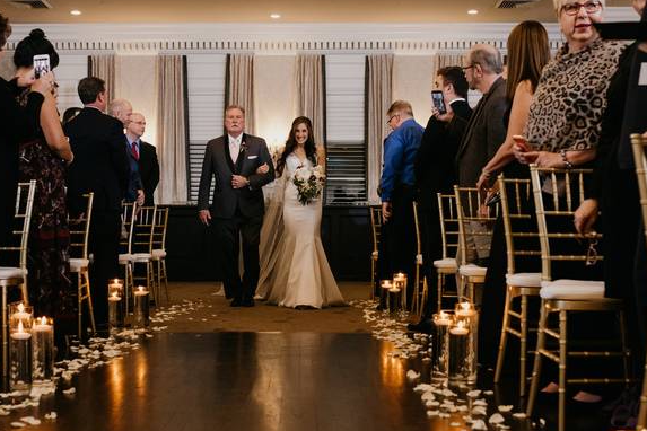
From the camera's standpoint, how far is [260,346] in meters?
5.04

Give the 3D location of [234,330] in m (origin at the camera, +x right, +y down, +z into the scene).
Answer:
(-0.61, 0.79, 5.98)

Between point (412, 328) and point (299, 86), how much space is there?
636 centimetres

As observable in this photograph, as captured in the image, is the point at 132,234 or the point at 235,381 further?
the point at 132,234

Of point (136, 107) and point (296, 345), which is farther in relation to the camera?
point (136, 107)

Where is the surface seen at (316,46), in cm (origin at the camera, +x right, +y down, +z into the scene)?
(-9, -223, 1175)

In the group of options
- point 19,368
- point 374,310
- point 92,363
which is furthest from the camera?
point 374,310

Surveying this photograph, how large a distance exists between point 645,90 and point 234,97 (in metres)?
9.25

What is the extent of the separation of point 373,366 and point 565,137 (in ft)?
5.32

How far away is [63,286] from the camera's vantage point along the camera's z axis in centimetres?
471

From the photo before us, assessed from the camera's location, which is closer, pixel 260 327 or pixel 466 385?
pixel 466 385

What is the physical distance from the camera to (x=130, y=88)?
38.2 ft

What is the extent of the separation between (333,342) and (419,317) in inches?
60.0

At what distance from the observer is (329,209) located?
1111 cm

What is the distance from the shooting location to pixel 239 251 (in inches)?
320

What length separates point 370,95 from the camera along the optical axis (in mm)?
11678

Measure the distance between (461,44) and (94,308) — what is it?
746 centimetres

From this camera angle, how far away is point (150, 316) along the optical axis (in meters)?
6.79

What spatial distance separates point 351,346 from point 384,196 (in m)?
1.99

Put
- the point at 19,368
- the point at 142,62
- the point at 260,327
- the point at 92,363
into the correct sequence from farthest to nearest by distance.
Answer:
1. the point at 142,62
2. the point at 260,327
3. the point at 92,363
4. the point at 19,368

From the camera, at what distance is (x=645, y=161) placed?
2.39 metres

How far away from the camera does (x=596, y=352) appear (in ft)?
10.4

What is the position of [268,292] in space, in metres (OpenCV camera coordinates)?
(-0.52, 0.73, 8.19)
